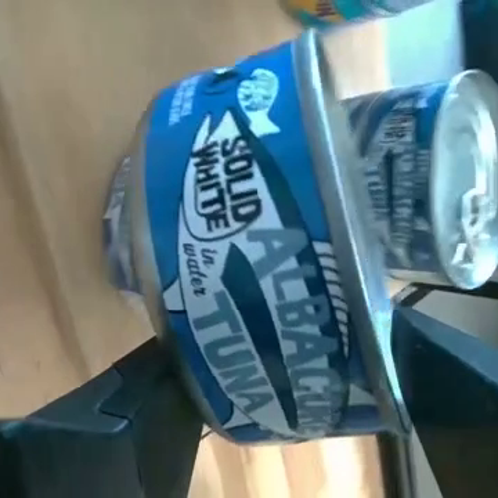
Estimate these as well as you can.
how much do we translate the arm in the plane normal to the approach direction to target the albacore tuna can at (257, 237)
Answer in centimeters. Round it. 1 to the left, then 3 up
